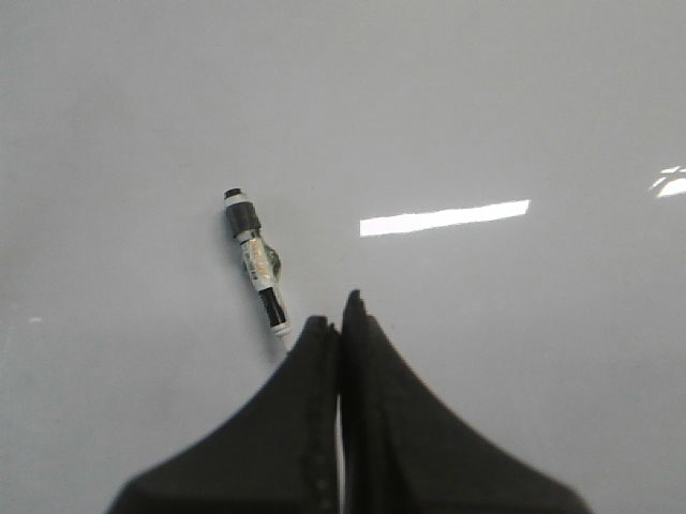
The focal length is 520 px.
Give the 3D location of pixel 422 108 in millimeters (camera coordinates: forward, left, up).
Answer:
(431, -65, 102)

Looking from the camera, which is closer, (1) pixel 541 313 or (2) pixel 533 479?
(2) pixel 533 479

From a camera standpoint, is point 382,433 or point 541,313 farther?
point 541,313

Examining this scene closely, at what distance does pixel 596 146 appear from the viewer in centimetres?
42.7

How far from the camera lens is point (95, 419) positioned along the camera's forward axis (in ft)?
1.352

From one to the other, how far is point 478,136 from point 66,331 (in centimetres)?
36.3

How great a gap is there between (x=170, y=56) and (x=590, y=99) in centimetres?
34.5

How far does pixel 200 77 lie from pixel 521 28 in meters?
0.267

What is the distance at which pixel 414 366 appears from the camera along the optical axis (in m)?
0.416

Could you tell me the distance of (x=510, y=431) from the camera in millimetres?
411

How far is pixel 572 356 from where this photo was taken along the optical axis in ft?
1.360

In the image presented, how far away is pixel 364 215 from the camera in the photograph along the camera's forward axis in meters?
0.425

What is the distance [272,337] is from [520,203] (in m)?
0.226

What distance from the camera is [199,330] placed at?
418 millimetres

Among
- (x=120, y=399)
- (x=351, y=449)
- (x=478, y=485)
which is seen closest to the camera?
(x=478, y=485)

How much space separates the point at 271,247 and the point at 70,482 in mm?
237

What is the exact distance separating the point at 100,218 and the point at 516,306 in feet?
1.113

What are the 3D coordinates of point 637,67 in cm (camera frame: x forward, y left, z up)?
(43.2, -23.9, 13.5)

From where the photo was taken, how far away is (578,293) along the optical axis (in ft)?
1.372

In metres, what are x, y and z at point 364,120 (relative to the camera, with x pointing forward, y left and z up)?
(0.431, -0.017, 0.093)

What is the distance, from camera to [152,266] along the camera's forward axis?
42.2 cm

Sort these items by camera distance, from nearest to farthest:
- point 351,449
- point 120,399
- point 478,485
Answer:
1. point 478,485
2. point 351,449
3. point 120,399

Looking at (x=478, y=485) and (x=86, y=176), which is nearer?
(x=478, y=485)
